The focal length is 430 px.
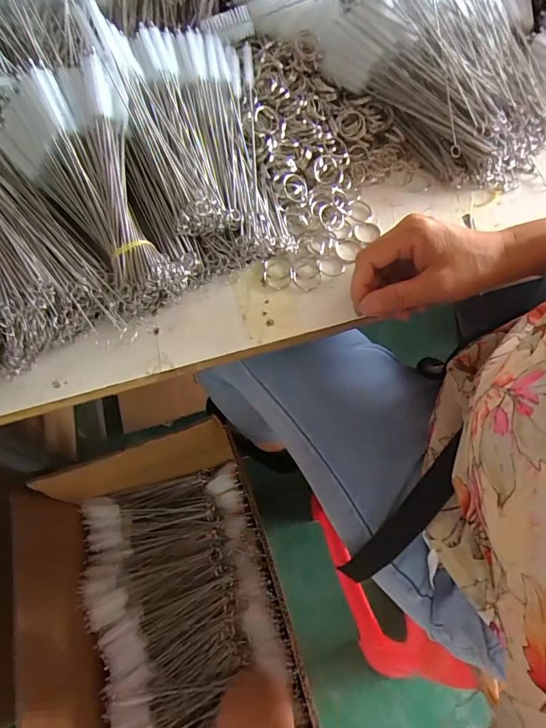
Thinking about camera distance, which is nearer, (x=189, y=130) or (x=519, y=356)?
(x=519, y=356)

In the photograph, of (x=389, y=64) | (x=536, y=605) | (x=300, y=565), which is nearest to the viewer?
(x=536, y=605)

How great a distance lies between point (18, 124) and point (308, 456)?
374mm

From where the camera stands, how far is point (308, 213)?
386mm

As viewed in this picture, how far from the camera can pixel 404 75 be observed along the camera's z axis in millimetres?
407

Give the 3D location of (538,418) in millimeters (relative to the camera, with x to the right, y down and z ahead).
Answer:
(113, 23, 183)

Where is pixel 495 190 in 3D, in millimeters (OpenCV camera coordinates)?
(210, -164, 406)

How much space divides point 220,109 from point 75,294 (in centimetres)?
21.7

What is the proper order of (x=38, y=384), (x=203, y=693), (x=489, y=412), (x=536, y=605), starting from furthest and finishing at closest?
1. (x=203, y=693)
2. (x=38, y=384)
3. (x=489, y=412)
4. (x=536, y=605)

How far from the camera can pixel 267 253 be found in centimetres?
36.1

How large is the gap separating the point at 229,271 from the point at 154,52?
20.9cm

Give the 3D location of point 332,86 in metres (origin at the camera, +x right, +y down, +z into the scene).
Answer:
(0.058, -0.272, 0.422)

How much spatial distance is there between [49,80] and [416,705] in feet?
3.664

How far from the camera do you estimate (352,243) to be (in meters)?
0.386

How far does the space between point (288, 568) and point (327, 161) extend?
0.823m

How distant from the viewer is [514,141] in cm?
39.0

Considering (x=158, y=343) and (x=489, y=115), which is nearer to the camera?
(x=158, y=343)

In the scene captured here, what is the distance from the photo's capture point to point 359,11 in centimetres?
39.5

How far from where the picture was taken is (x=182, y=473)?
765 millimetres

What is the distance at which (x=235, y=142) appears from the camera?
39.2 cm

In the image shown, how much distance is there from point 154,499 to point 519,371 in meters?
0.661

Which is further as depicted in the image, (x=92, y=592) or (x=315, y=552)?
(x=315, y=552)

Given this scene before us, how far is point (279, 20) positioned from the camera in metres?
0.423
